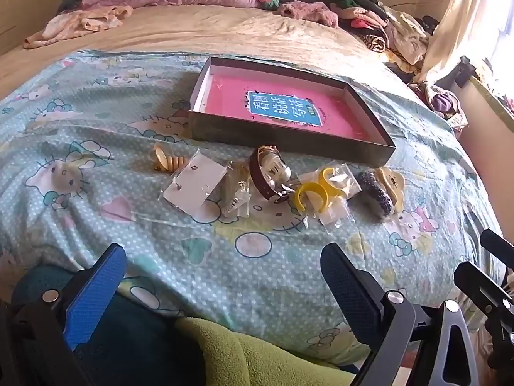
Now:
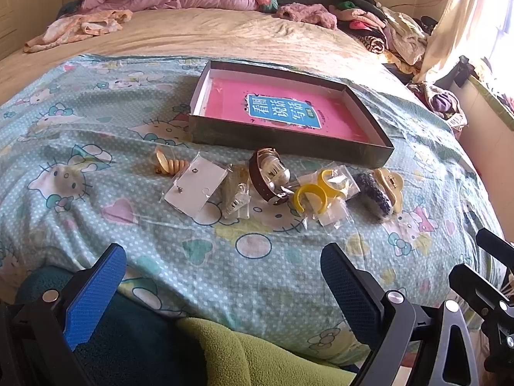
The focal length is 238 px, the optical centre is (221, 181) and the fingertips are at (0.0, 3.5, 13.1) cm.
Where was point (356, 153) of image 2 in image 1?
[357, 152]
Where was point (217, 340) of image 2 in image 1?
[216, 341]
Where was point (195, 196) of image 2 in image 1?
[195, 194]
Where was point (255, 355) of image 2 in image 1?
[255, 356]
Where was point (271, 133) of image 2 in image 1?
[272, 130]
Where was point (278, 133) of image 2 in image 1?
[279, 130]
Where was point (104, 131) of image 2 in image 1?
[102, 127]
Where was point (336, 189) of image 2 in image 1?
[337, 188]
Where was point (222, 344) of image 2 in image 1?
[221, 344]
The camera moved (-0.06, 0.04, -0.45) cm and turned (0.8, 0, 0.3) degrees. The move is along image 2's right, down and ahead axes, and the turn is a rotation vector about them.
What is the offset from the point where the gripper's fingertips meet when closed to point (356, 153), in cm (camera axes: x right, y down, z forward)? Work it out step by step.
Match in image 1: (357, 152)
Lens distortion: too large to triangulate
Depth by eye ≈ 29.5 cm
Right of the camera ≈ 19.0 cm
Down from the camera ≈ -3.9 cm
From the fingertips = (right, down, depth) - fingertips = (19.0, -3.9, 29.5) - (0.0, 3.5, 13.1) = (19.0, -7.4, 16.4) cm
If I closed now, would that point be between the fingertips? no
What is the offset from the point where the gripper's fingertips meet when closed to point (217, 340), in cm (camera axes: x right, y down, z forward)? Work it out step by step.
Match in image 1: (216, 341)
Lens distortion: too large to triangulate
Depth by eye ≈ 14.4 cm
Right of the camera ≈ -0.3 cm
Down from the camera ≈ 11.5 cm
From the fingertips = (right, down, depth) - fingertips = (-0.3, 11.5, 14.4) - (0.0, 3.5, 13.1) = (-0.3, 8.0, 1.3) cm
If I closed now, would that point be between the fingertips? no
